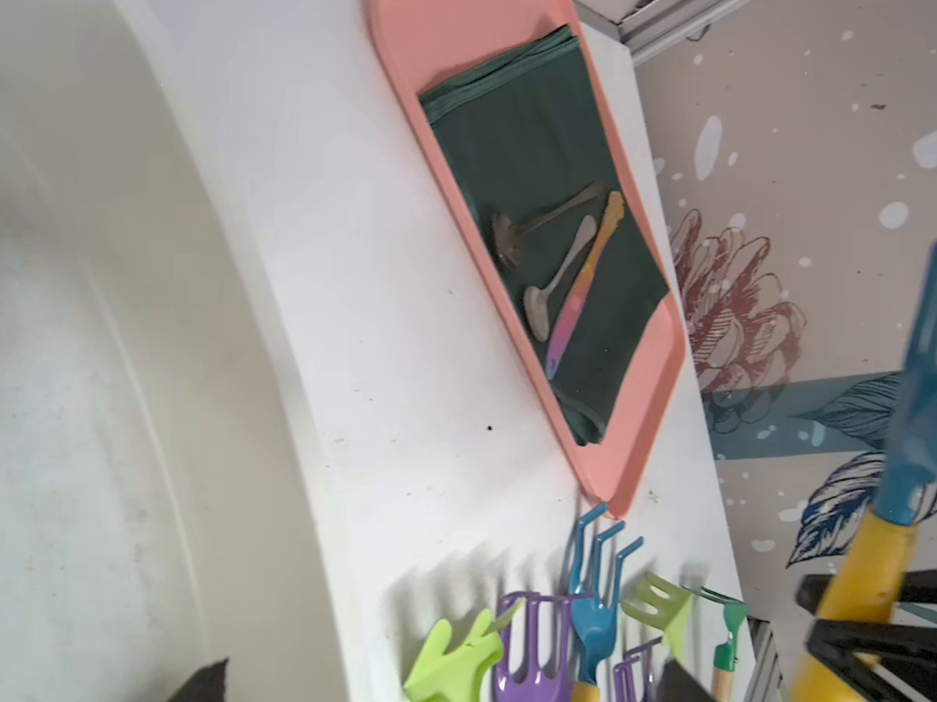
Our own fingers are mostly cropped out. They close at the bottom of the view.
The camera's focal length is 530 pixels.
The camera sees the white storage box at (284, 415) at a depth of 14 cm.
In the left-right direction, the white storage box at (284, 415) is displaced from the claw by 4 cm to the left.
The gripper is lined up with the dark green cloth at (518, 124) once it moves 6 cm to the right and 7 cm up.
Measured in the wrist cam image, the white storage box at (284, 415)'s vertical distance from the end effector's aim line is 2 cm up.
